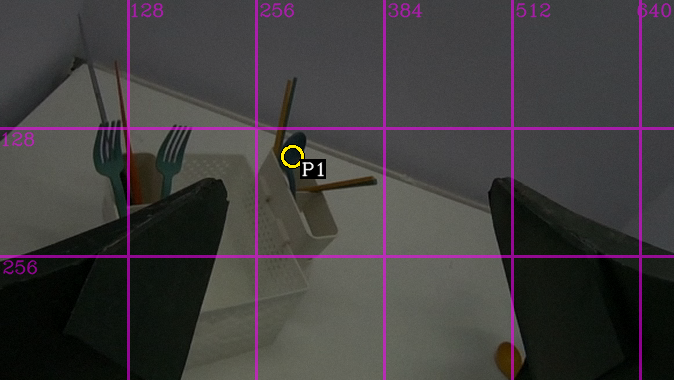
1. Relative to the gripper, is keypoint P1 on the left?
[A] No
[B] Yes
B
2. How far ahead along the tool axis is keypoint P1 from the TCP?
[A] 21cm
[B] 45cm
A
